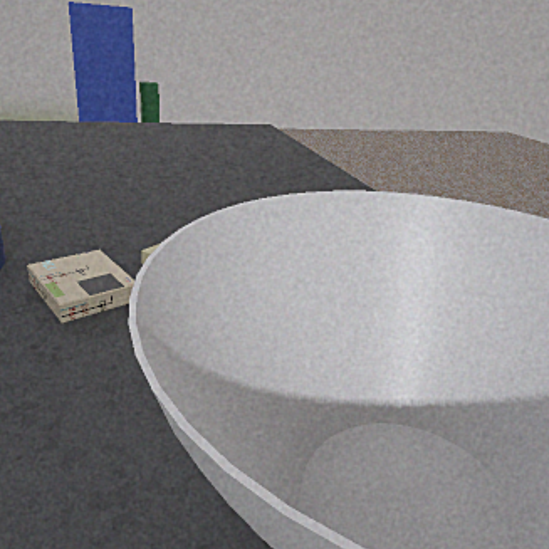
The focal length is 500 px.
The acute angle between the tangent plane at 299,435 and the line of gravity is 37°.
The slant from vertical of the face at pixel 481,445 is 37°.
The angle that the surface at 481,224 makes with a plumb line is 18°.
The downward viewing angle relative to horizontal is 27°.
